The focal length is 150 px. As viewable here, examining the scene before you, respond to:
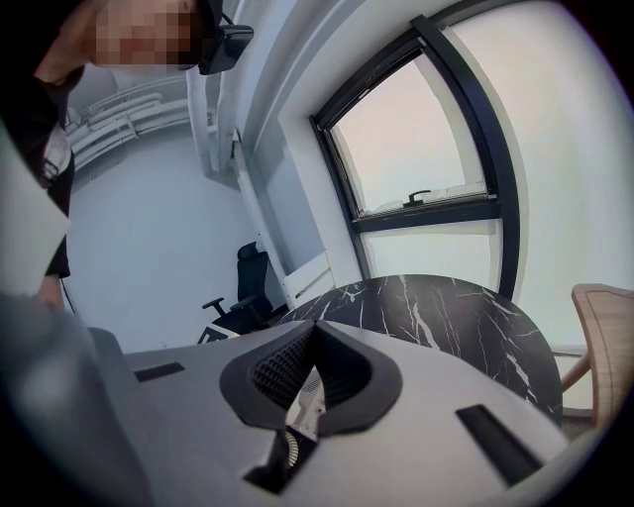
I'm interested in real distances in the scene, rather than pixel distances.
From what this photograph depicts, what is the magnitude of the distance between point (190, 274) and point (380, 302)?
1.89 m

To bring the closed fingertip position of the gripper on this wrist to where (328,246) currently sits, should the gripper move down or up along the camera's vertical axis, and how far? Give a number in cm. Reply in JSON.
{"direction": "up", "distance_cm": 8.2}

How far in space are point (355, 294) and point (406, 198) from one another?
63.1cm

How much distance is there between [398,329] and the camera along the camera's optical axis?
337mm

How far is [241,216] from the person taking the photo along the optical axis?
1.68 m

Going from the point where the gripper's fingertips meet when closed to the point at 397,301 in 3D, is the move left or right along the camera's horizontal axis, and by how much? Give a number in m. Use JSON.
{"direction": "right", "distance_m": 0.266}

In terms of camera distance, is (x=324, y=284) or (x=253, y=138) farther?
(x=253, y=138)

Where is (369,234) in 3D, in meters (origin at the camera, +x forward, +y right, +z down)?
(1.074, 0.386, -0.121)

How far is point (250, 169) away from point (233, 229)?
709 mm

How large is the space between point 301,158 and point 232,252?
52.17 inches

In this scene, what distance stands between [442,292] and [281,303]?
5.791ft

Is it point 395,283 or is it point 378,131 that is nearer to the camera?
point 395,283

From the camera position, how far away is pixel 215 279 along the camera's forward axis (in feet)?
5.01

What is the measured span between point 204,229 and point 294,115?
4.848ft

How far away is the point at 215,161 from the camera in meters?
1.31

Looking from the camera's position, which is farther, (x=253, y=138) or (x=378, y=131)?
(x=253, y=138)

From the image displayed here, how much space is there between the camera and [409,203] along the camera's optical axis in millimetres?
752

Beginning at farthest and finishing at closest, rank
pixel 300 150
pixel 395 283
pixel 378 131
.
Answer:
pixel 300 150, pixel 378 131, pixel 395 283

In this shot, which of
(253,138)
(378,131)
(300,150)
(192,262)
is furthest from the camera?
(192,262)

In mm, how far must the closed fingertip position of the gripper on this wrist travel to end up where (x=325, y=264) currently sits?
781

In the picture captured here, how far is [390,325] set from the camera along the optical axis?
1.182 ft

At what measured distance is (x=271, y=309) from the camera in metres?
1.40

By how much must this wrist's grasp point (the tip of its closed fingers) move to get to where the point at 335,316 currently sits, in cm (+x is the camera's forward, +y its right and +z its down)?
(38.2, 6.7, 17.4)

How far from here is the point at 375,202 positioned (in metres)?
0.95

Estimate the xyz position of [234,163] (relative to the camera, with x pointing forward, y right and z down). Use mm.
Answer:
(1304, -862, -894)

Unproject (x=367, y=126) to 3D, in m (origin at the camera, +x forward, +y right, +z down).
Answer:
(0.733, 0.298, -0.756)

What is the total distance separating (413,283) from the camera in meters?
0.49
